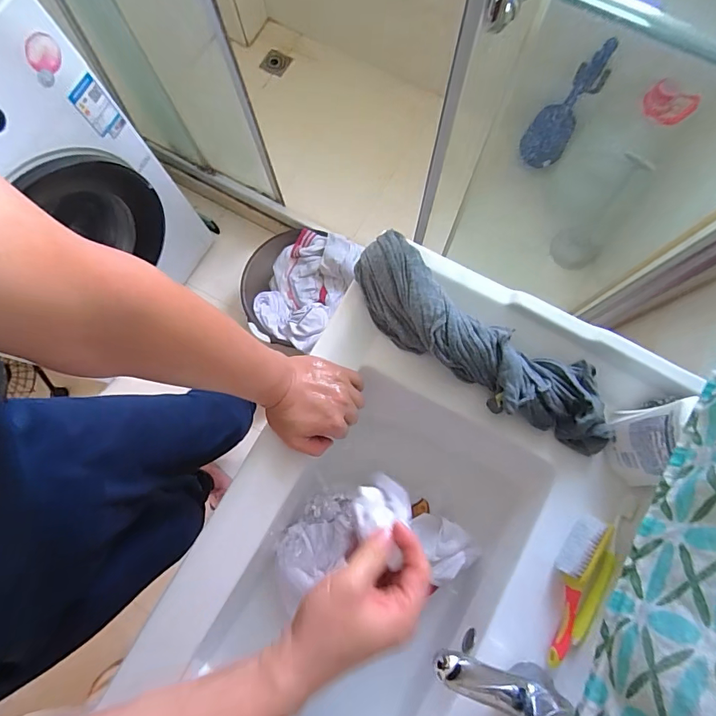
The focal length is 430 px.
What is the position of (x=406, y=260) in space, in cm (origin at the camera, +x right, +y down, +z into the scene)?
(5.7, -11.6, 51.6)

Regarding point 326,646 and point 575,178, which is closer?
point 326,646

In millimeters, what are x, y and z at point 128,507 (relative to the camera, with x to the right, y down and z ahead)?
(-300, 195, 567)

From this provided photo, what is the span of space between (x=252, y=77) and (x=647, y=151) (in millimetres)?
1324

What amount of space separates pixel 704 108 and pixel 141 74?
1.41m

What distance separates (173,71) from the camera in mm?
1119

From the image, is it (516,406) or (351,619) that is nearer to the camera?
(351,619)

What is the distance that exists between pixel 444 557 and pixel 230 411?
0.50 meters

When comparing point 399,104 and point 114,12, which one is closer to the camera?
point 114,12

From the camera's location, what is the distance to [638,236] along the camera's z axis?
4.206ft

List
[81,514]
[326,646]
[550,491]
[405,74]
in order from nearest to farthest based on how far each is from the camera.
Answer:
1. [326,646]
2. [81,514]
3. [550,491]
4. [405,74]

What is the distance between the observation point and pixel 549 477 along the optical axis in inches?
21.06

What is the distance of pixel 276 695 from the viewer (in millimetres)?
296

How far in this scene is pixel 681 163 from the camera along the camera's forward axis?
45.23 inches

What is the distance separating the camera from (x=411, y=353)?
577 mm

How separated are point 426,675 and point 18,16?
1177 millimetres

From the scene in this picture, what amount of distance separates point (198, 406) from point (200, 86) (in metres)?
0.90

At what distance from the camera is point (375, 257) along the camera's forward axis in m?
0.53

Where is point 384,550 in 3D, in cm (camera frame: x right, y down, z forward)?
(2.2, 16.2, 36.4)

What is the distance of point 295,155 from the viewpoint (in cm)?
177.9

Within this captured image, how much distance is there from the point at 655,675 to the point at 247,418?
0.82 metres

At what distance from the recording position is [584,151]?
50.96 inches

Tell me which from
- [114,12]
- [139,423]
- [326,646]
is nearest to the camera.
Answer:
[326,646]
